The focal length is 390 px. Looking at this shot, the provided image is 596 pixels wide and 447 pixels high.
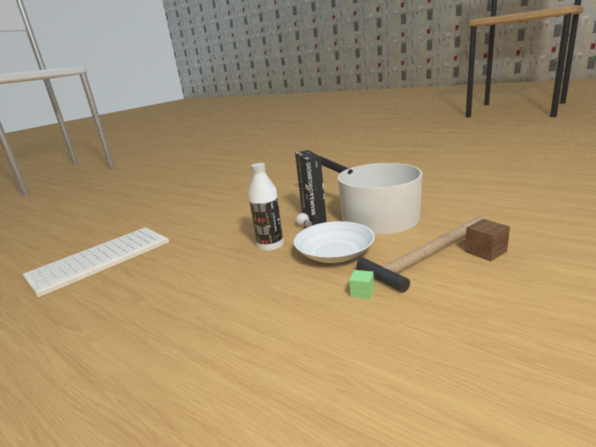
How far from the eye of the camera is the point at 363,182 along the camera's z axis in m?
1.054

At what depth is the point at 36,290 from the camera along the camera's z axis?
81.7cm

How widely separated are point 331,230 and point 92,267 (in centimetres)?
55.2

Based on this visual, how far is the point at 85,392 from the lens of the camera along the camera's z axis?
0.555m

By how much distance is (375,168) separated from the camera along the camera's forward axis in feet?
3.423

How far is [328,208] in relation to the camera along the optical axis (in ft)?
3.596

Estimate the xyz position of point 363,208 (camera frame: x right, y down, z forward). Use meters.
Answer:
(0.150, -0.035, 0.897)

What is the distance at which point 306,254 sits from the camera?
2.573 feet

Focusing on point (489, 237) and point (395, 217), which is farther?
point (395, 217)

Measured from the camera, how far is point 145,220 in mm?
1175

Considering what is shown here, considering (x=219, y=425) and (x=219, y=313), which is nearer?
(x=219, y=425)

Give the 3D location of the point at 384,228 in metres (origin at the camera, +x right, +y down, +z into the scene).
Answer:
(0.200, 0.011, 0.902)

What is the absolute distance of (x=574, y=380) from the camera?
48.1 cm

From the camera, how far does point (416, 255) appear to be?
2.490ft

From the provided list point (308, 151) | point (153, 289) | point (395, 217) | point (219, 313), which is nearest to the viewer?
point (219, 313)

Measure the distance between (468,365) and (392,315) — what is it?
0.141 metres

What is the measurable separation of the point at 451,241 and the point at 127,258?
73.7 centimetres

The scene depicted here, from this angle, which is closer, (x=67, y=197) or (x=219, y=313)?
(x=219, y=313)

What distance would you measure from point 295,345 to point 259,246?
348 millimetres

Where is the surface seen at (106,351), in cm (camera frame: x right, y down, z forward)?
(-31.1, 20.7, 63.3)

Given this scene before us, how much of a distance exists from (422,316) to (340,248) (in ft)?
0.902

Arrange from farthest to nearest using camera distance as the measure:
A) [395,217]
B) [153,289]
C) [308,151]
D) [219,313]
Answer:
[308,151]
[395,217]
[153,289]
[219,313]

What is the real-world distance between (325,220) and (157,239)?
0.427 metres
